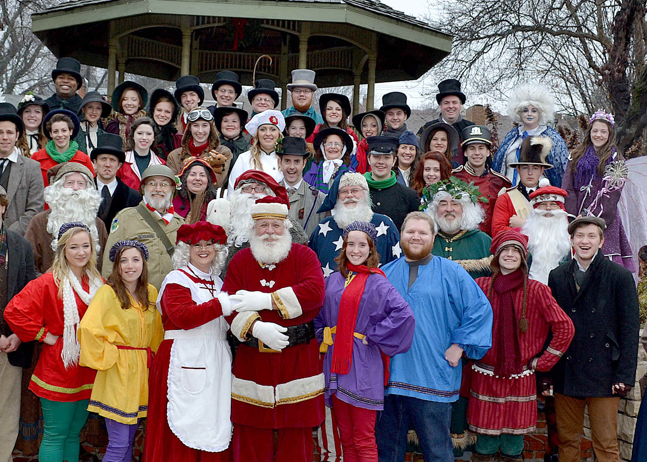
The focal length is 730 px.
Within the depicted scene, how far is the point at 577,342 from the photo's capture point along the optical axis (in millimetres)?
5176

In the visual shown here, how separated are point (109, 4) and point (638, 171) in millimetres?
7084

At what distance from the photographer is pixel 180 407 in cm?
446

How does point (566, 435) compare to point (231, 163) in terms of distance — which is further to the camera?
point (231, 163)

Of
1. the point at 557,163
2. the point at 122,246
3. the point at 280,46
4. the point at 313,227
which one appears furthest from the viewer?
the point at 280,46

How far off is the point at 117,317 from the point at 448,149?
390 cm

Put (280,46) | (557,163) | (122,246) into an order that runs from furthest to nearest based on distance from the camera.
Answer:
1. (280,46)
2. (557,163)
3. (122,246)

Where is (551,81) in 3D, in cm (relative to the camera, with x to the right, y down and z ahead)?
(694, -461, 2308)

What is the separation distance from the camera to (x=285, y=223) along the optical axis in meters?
4.75

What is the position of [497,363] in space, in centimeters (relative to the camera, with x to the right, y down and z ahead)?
(115, 89, 503)

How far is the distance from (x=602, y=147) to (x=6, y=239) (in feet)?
16.8

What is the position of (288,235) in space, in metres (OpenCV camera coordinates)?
(-0.23, 0.03, 4.73)

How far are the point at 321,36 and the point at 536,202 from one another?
6735 mm

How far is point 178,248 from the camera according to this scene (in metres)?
4.73

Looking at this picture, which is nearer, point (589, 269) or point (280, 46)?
point (589, 269)

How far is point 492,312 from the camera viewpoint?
16.3 ft

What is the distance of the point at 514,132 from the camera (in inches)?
282

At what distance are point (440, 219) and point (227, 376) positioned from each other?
6.87 feet

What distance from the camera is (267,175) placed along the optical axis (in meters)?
5.04

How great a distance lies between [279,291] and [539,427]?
2.93m

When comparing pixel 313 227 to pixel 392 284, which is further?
pixel 313 227

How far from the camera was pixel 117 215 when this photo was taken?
5436mm

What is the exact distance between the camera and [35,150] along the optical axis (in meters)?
6.67
